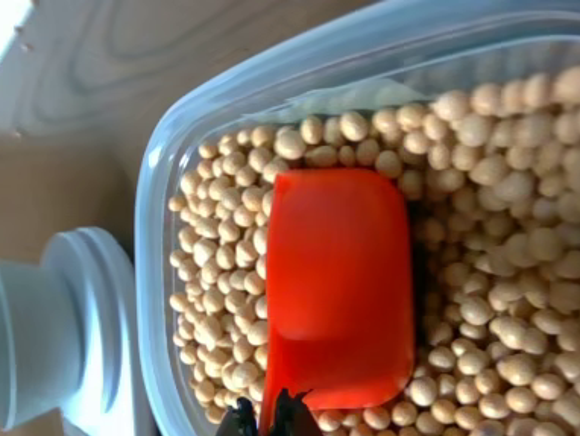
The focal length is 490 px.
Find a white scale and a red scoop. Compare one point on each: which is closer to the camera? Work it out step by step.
White scale: at (108, 418), depth: about 34.2 cm
Red scoop: at (340, 280), depth: about 10.8 cm
Compare the depths: 10.8 < 34.2
Closer to the camera: red scoop
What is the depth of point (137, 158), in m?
0.334
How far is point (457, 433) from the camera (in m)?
0.108
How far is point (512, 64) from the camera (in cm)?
8.8
